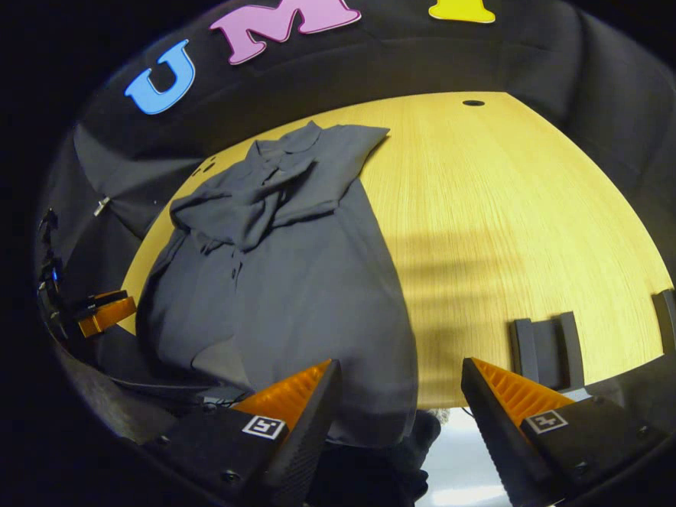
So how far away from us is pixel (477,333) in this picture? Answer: Roughly 0.153 metres.
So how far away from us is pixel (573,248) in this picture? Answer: Roughly 0.150 metres.
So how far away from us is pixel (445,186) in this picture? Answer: Roughly 0.262 metres.
